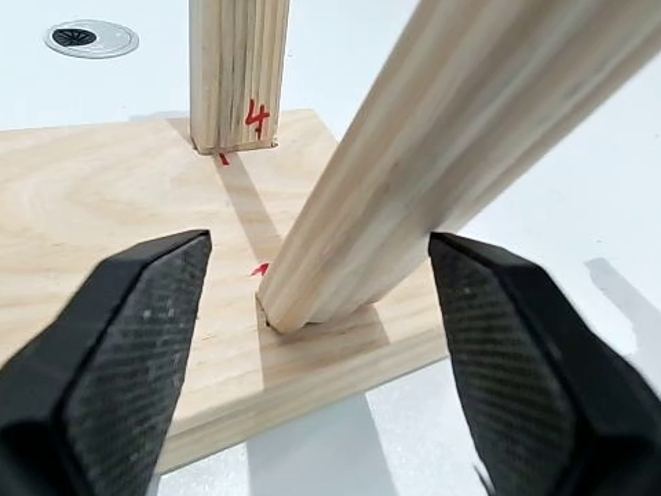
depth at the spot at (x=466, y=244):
83 millimetres.
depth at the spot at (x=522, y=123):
73 millimetres.
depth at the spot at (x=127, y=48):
298 millimetres.
